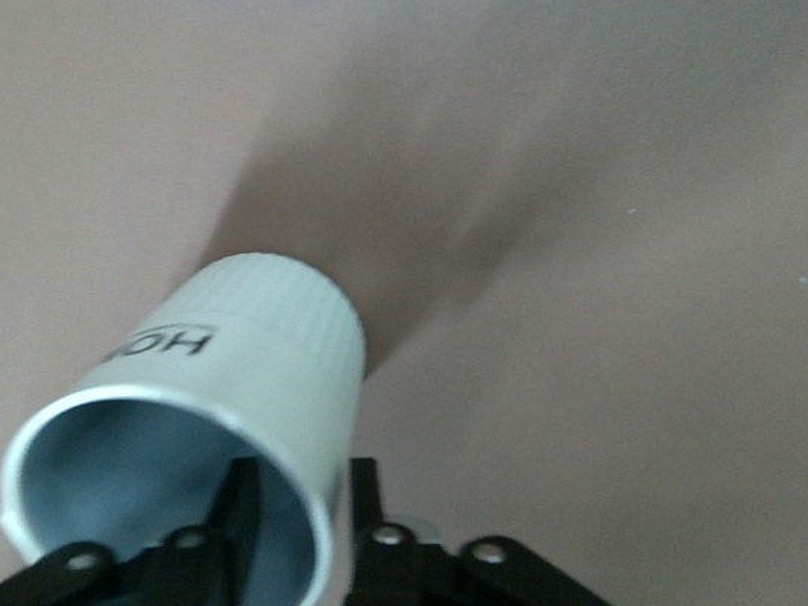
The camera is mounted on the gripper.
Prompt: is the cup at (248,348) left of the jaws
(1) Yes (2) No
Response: (1)

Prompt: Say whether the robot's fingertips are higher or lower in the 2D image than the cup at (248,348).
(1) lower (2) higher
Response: (1)

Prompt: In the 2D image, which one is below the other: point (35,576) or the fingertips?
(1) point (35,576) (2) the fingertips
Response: (1)

